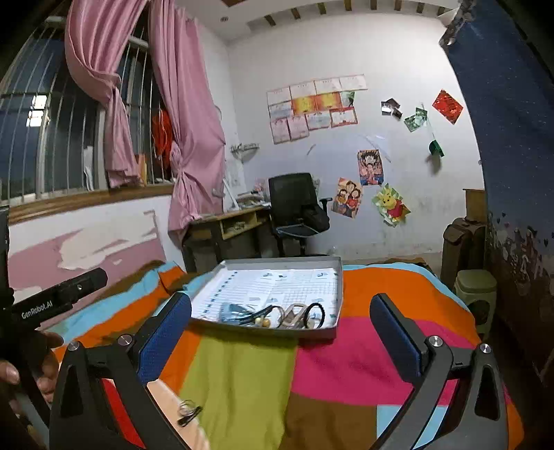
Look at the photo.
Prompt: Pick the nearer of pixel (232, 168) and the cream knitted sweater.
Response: Cream knitted sweater not found.

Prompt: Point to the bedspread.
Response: (346, 363)

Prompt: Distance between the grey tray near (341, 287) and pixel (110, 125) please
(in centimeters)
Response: About 134.6cm.

